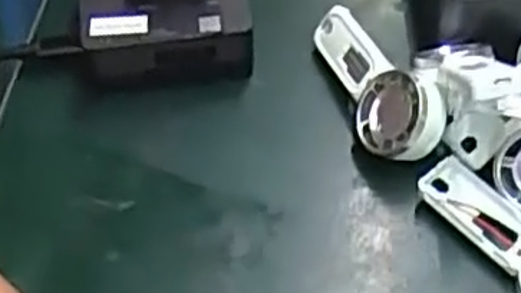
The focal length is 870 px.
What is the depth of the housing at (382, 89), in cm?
41.9
